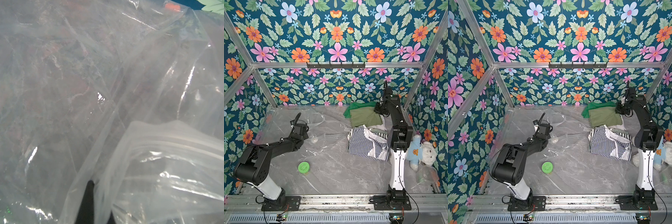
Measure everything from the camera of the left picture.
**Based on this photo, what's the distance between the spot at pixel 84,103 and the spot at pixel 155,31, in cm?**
Straight line: 18.7 cm.

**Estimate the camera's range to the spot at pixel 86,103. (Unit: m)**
The depth is 0.182 m.

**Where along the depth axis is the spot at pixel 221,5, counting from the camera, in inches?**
About 10.8 in from the camera.

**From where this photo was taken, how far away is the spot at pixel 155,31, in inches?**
The spot at pixel 155,31 sits about 10.1 in away.

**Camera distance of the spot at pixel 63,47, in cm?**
Looks like 20.9 cm.

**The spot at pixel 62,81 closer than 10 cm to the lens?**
No

